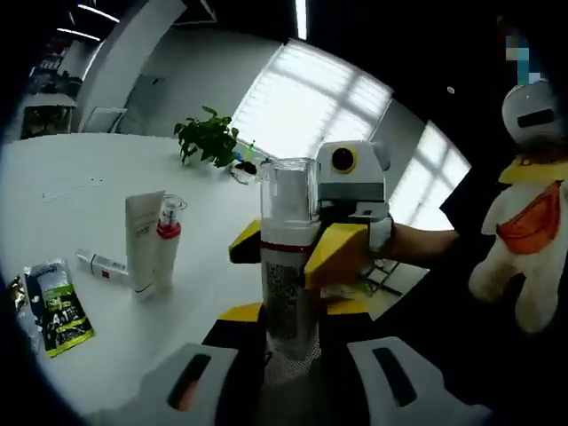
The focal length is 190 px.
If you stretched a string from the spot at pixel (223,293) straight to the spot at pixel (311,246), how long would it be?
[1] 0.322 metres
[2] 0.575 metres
[1] 0.322 metres
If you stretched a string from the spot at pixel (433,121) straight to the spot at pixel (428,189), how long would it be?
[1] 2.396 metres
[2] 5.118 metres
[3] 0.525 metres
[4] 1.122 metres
[4] 1.122 metres
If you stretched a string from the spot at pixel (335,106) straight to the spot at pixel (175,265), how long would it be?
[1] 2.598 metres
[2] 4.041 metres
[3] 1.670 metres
[1] 2.598 metres
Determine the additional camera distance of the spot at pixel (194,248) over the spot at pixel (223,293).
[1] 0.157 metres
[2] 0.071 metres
[2] 0.071 metres
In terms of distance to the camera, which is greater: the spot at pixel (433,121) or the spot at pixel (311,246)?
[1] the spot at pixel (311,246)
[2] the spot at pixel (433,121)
[2] the spot at pixel (433,121)
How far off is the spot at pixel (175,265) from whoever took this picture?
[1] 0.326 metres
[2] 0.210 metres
[1] 0.326 metres
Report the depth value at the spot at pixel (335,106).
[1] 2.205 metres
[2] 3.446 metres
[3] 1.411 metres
[1] 2.205 metres
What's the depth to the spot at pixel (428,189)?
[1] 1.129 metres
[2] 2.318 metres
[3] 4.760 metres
[2] 2.318 metres
